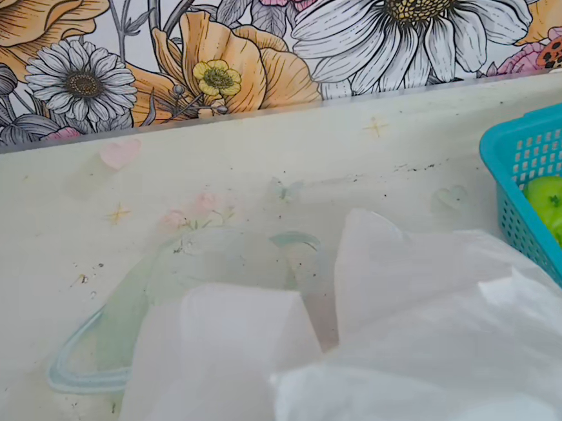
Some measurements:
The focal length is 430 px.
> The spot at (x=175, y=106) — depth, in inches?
24.5 inches
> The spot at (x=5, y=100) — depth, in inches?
23.8 inches
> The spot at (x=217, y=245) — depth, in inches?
19.5 inches
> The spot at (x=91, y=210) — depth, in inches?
21.7 inches
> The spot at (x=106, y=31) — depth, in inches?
20.9 inches
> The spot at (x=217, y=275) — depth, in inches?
18.7 inches
